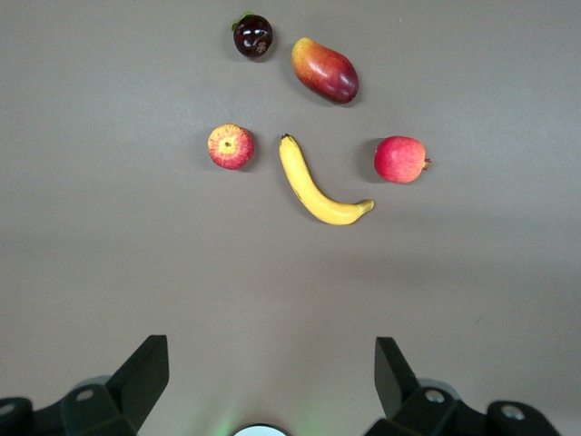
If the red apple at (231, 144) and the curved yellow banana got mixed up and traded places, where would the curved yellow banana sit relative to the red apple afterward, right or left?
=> left
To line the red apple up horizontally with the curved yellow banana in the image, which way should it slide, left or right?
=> right
